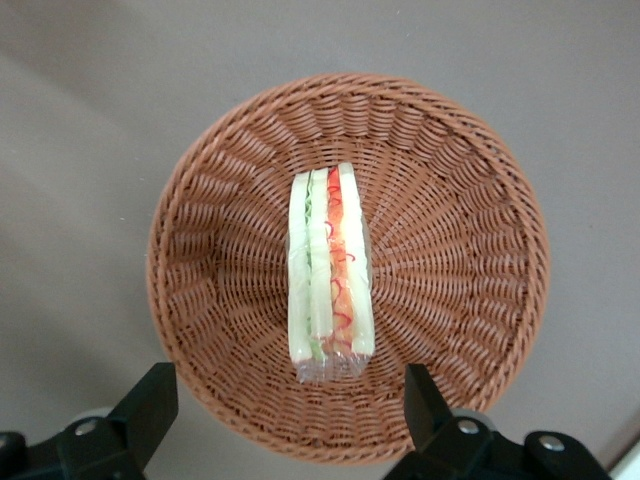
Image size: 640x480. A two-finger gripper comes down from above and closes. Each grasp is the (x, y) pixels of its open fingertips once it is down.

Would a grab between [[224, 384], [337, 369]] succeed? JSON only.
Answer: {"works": false, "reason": "finger_hits_object"}

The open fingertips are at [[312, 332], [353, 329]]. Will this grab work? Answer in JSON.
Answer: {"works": false, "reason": "too_narrow"}

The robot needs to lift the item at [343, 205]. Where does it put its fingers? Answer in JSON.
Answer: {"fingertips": [[270, 306], [392, 303]]}

